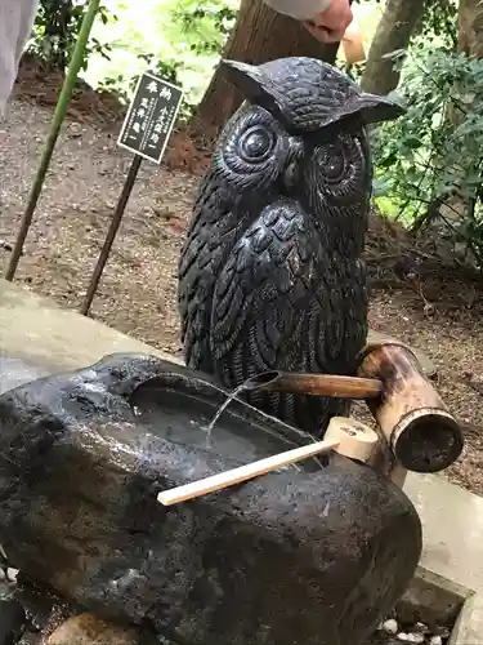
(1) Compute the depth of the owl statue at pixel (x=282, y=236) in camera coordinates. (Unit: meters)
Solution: 2.37 meters
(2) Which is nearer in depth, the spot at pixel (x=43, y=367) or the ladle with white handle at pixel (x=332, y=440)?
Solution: the ladle with white handle at pixel (x=332, y=440)
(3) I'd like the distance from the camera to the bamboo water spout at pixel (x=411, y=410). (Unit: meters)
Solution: 2.27 meters
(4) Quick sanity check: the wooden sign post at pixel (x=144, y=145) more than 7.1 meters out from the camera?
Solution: no
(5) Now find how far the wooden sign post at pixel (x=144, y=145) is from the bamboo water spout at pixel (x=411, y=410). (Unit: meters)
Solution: 1.52 meters
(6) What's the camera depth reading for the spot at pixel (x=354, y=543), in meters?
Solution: 2.11 meters
